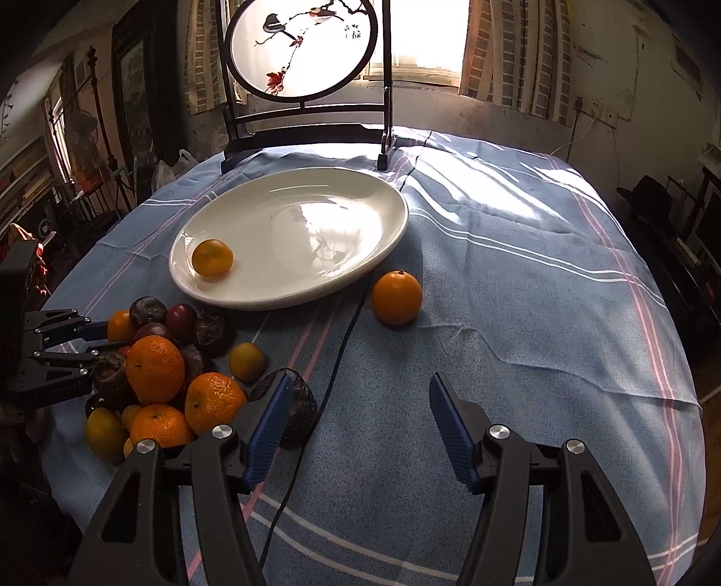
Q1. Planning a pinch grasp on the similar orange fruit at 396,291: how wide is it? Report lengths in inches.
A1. Something like 1.4 in.

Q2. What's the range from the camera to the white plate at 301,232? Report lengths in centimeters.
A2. Roughly 29.0 cm.

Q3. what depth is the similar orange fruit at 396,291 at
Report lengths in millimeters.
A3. Close to 190 mm.

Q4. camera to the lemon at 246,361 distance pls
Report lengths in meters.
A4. Roughly 0.169 m.

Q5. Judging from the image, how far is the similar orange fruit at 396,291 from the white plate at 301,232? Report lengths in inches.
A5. approx 6.0 in

